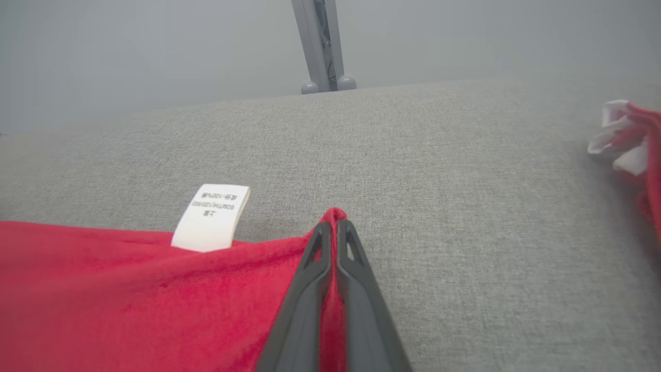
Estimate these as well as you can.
Point <391, 264> sits 12.4 cm from the camera.
Point <611, 331> sits 9.5 cm from the camera.
Point <126, 88> sits 57.0 cm from the camera.
Point <613, 236> sits 11.8 cm from the camera.
Point <319, 133> sits 20.5 cm from the camera.
Point <469, 146> sits 16.9 cm from the camera.
